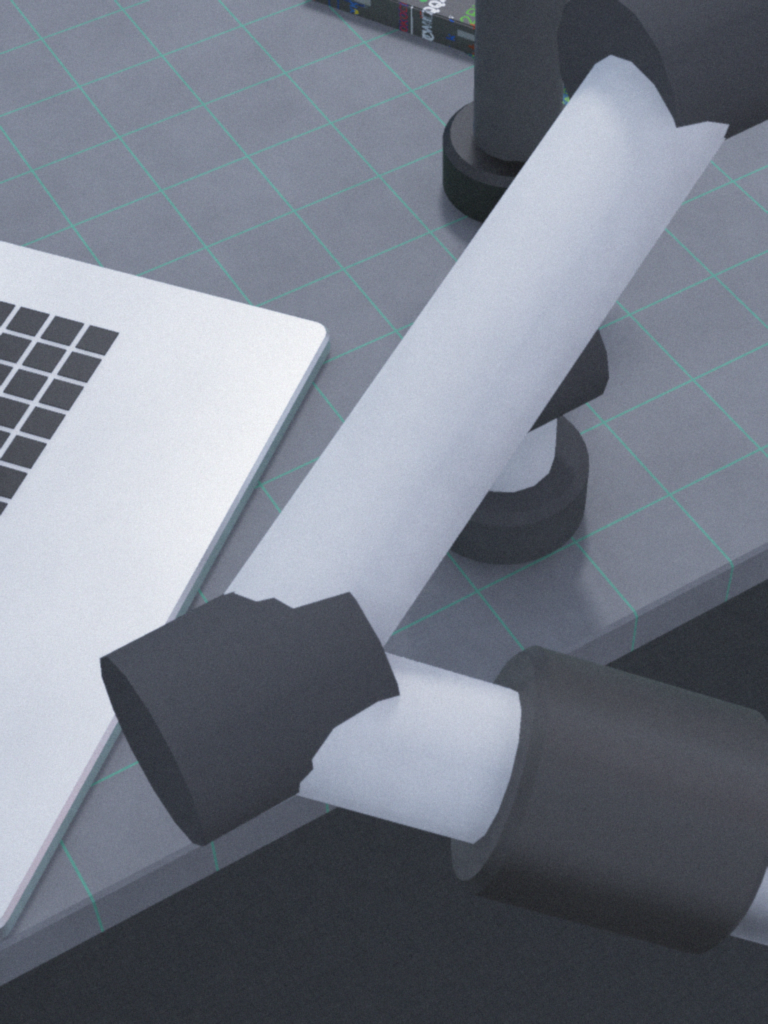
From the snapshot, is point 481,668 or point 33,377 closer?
point 481,668

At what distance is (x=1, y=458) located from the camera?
0.84 m

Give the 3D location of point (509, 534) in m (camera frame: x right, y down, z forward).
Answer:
(0.054, 0.010, 0.792)

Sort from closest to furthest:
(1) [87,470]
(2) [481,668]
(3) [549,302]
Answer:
(3) [549,302] < (2) [481,668] < (1) [87,470]

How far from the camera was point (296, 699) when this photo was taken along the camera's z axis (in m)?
0.47

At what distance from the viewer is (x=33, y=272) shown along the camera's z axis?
92.2 centimetres

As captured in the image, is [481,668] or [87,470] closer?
[481,668]

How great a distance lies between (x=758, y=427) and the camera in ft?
2.83

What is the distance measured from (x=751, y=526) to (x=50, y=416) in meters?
0.33

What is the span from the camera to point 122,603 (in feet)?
2.59

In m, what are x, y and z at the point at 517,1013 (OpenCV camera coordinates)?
(0.116, 0.434, 1.590)

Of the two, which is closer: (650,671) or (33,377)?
(33,377)

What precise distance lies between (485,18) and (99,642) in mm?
350

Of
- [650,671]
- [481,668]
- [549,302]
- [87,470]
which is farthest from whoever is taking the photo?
[650,671]

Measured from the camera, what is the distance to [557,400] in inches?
29.53

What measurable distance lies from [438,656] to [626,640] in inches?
3.40

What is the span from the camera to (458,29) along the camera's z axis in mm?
1035

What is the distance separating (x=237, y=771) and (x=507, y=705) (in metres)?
0.08

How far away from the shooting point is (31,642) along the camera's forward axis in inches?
30.66

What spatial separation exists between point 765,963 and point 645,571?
2.993 ft

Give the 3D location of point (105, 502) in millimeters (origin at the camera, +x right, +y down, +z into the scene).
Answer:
(-125, -4, 826)

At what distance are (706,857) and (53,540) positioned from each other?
0.41 m

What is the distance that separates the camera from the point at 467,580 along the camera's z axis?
2.654 feet
